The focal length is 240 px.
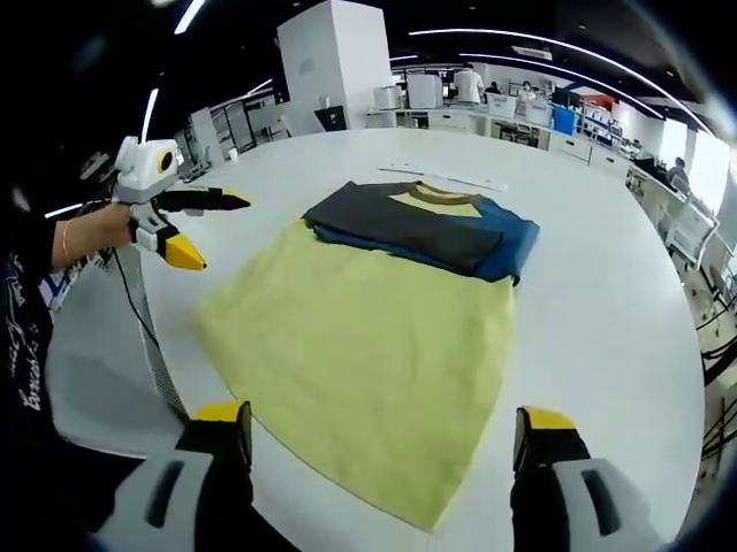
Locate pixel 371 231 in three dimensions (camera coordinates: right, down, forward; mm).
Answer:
(-12, -84, 314)

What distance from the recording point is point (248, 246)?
0.35m

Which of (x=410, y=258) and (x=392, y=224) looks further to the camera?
(x=392, y=224)

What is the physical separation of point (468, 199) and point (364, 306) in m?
0.26

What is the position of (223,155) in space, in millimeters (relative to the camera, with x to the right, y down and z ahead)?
(-3998, -3553, 4465)

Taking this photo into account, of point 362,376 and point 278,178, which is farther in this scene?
point 278,178

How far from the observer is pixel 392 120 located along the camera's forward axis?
2.55 metres

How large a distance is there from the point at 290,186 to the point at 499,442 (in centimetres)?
62.4

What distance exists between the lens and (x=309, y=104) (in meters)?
2.28

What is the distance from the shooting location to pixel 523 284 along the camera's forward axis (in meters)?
0.23

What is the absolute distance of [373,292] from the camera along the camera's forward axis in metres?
0.25

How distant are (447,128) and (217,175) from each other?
6.577 feet

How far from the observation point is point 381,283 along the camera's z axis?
0.833 feet

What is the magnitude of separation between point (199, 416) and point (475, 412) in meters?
0.17

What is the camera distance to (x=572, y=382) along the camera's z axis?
15.0 cm

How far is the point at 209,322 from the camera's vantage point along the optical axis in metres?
0.25

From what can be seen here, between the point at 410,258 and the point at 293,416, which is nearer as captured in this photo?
the point at 293,416
